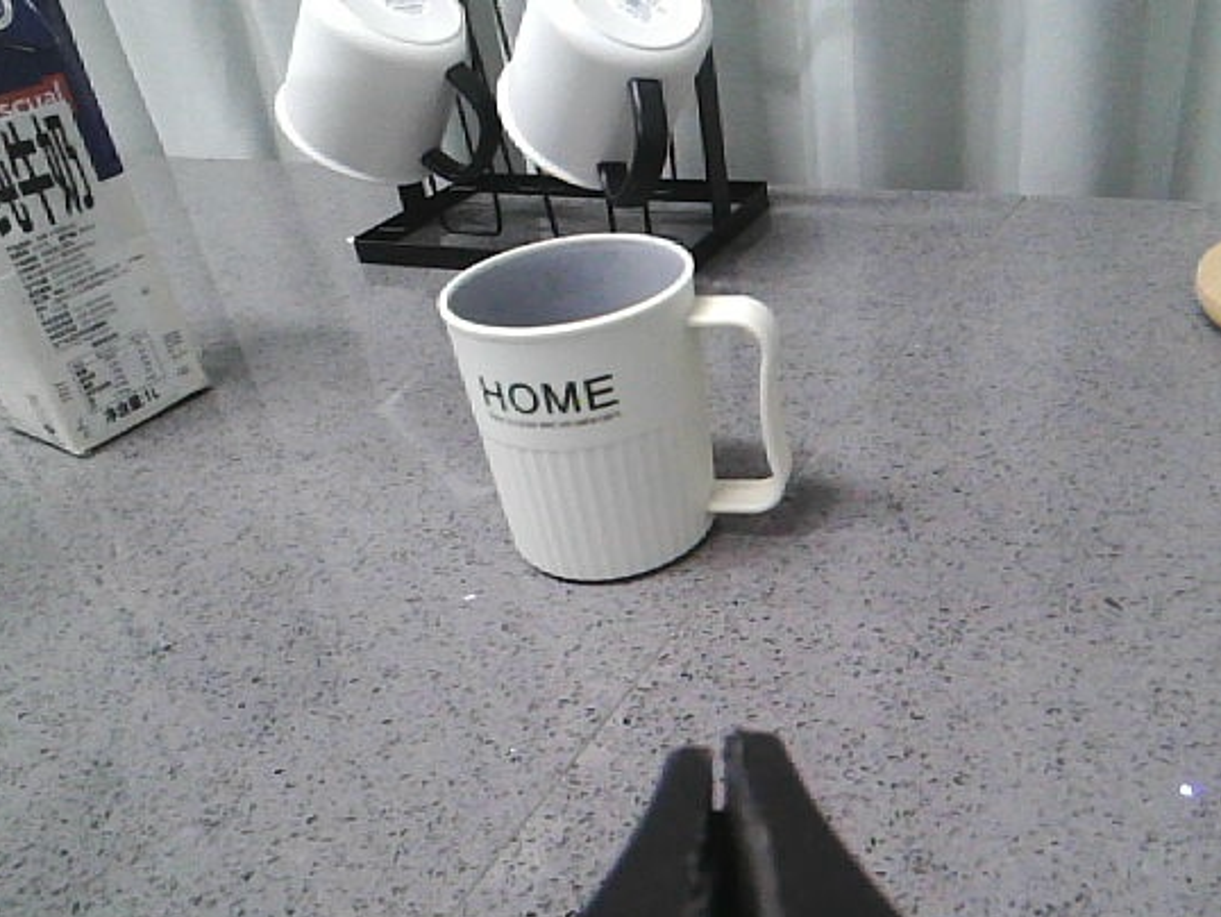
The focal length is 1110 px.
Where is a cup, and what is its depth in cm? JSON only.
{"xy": [595, 409], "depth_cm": 33.6}
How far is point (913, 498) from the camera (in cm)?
39.5
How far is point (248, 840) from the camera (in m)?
0.300
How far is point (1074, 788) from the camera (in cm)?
27.8
